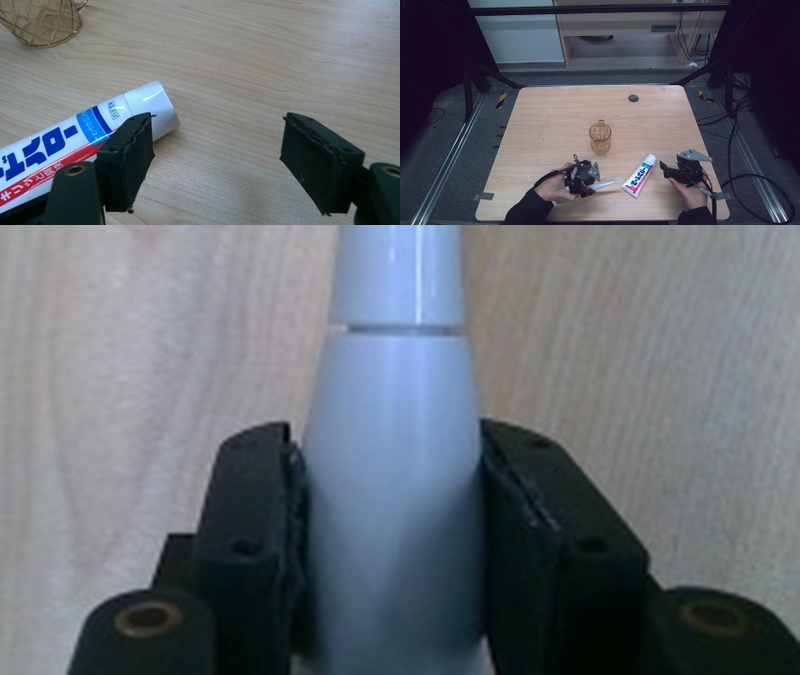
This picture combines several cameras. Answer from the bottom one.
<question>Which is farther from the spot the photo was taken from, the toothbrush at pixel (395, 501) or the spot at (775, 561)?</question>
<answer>spot at (775, 561)</answer>
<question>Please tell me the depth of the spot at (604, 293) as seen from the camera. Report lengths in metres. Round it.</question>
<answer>0.14</answer>
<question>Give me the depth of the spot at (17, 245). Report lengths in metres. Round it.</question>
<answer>0.13</answer>
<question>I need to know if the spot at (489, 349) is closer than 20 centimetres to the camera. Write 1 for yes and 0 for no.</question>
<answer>1</answer>
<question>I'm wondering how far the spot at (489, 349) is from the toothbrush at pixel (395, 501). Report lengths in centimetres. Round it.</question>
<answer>6</answer>
